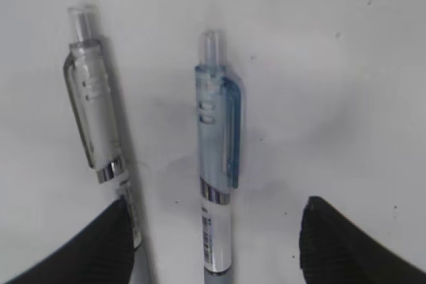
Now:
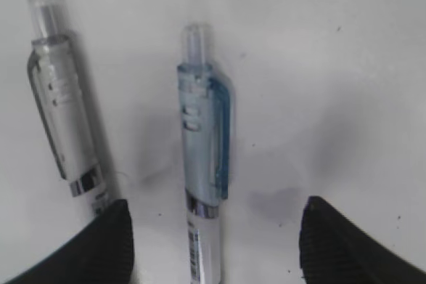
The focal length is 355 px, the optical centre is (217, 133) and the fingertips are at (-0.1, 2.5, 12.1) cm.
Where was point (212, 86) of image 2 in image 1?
[225, 84]
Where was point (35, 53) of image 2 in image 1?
[72, 54]
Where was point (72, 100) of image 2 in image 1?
[102, 96]
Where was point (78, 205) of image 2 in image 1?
[103, 190]
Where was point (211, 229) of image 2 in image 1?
[223, 214]
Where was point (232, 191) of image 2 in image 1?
[242, 180]
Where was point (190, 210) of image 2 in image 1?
[204, 196]
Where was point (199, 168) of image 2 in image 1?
[213, 157]
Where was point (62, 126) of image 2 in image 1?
[92, 119]
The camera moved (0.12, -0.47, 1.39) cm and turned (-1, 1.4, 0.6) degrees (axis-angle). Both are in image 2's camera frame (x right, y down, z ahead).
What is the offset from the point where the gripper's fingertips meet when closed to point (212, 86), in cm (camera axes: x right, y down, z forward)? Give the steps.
In image 1: (225, 84)
Lens distortion: small
Without the rotation = (225, 84) rotated by (1, -1.4, -0.6) degrees = (216, 78)
Parallax in y = 78 − 86 = -8 px, too small to triangulate
Estimated depth ≈ 10.8 cm
Right of the camera = (x − centre x) × depth ÷ focal length = (212 − 217) × 10.8 ÷ 355 = -0.2 cm
Down from the camera = (y − centre y) × depth ÷ focal length = (86 − 133) × 10.8 ÷ 355 = -1.4 cm
From the fingertips = (right, down, depth) − fingertips = (-0.2, -1.4, 10.8) − (-0.1, 2.5, 12.1) = (-0.1, -3.9, -1.3) cm
Between the fingers? no
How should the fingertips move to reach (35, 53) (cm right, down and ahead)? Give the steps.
In image 1: (72, 54)
Lens distortion: small
Without the rotation = (72, 54) rotated by (1, -1.4, -0.6) degrees = (60, 48)
Parallax in x = 60 − 35 = 25 px
Pixels from centre = 60 − 217 = -157 px
Depth = (focal length × move right − pixels from centre × move ahead) ÷ parallax = (355 × 0.12 − (-157) × 1.39) ÷ 25 = (42.6 − (-218.23)) ÷ 25 = 260.83 ÷ 25 = 10.4 cm
Right of the camera = (x − centre x) × depth ÷ focal length = (35 − 217) × 10.4 ÷ 355 = -5.3 cm
Down from the camera = (y − centre y) × depth ÷ focal length = (53 − 133) × 10.4 ÷ 355 = -2.3 cm
From the fingertips = (right, down, depth) − fingertips = (-5.3, -2.3, 10.4) − (-0.1, 2.5, 12.1) = (-5.2, -4.8, -1.7) cm
Between the fingers? no
